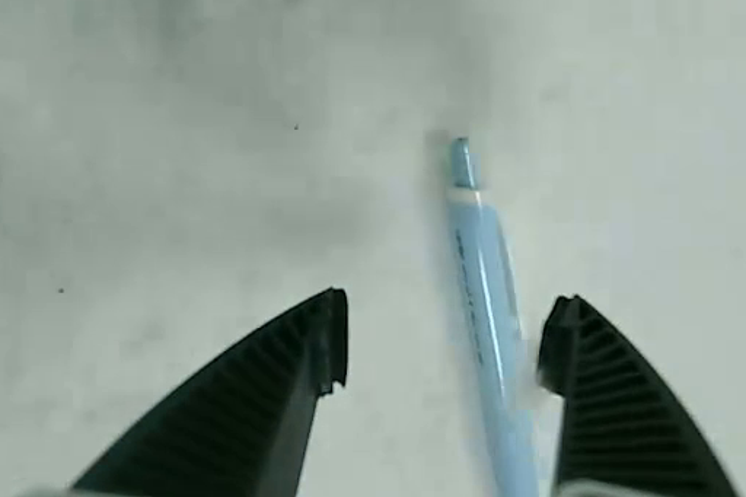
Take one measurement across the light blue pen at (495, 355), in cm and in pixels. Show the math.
True span ≈ 1.4 cm
Endpoints: (476, 359), (525, 350)
Span in pixels = √((525 - 476)² + (359 - 350)²) = 50 px
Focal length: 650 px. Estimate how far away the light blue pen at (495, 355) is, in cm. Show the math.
Depth = focal length × true span / span in pixels = 650 × 1.4 / 50 = 18.2 cm
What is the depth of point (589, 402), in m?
0.094
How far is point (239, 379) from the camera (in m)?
0.108
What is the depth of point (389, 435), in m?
0.180
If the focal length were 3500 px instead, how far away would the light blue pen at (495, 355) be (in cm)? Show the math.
Depth = focal length × true span / span in pixels = 3500 × 1.4 / 50 = 98.0 cm
